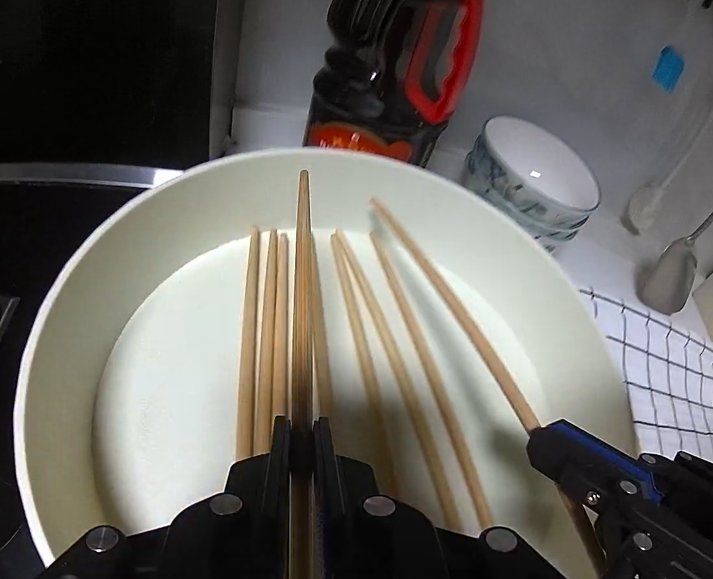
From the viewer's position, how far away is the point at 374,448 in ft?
0.60

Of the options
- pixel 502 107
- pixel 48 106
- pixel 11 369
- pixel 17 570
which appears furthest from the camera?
pixel 502 107

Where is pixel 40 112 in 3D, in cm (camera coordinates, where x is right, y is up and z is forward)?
(-25.3, 15.9, 22.8)

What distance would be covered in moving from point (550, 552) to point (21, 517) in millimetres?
286

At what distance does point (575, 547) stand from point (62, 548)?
0.23 meters

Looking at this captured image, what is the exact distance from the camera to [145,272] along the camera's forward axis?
0.624 feet

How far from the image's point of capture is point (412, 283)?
26.2 cm

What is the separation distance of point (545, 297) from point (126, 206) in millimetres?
245

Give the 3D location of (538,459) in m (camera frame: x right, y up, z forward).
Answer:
(0.074, -0.064, 0.135)

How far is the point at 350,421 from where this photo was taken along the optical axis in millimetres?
190

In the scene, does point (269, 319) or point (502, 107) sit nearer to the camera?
point (269, 319)

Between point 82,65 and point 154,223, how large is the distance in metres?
0.17

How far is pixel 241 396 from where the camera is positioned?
17.7cm

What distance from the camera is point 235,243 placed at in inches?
9.37

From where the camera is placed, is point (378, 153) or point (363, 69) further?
point (378, 153)

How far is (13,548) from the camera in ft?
0.36

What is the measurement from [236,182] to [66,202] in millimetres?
175

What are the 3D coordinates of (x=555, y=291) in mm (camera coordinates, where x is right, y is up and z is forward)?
(126, 1, 229)

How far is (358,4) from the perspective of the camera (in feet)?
0.63

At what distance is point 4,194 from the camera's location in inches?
9.71

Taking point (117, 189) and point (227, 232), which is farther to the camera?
point (117, 189)

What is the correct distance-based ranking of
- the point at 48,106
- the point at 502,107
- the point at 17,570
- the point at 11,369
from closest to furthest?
the point at 17,570, the point at 11,369, the point at 48,106, the point at 502,107

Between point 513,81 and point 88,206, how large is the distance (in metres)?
0.39
